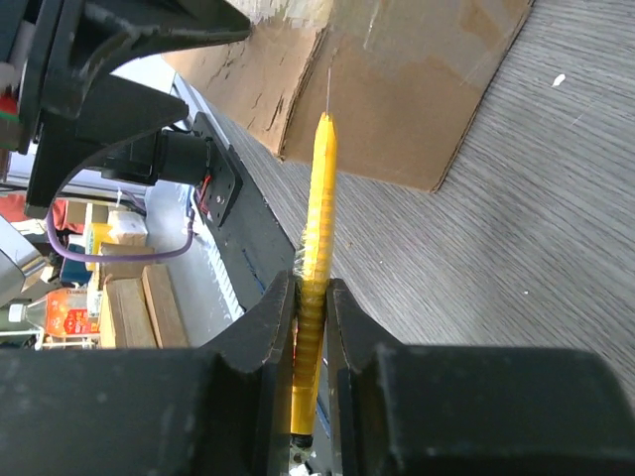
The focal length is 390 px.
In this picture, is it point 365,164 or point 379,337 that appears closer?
point 379,337

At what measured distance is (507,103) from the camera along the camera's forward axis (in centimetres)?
19.1

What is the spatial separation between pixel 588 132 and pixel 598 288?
0.212ft

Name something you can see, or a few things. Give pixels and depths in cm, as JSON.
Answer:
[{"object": "yellow cutter", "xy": [320, 197], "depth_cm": 12.8}]

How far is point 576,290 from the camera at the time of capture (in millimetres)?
160

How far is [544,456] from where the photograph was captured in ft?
0.094

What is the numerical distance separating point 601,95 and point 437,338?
0.136m

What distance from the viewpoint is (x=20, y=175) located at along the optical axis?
2.266ft

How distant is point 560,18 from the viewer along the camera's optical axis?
17.5 cm

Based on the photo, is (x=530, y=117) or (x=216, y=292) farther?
(x=216, y=292)

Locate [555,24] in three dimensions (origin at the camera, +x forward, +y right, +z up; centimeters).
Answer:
(17.6, 10.8, 9.8)

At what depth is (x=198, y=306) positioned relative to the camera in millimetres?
504

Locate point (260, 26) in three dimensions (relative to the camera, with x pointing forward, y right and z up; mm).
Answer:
(191, -29, 105)

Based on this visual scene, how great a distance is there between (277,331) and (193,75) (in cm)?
24.0

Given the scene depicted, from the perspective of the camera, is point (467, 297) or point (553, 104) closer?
point (553, 104)

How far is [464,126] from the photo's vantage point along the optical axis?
202mm

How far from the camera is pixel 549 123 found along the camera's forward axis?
174 millimetres

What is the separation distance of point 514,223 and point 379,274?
0.303ft
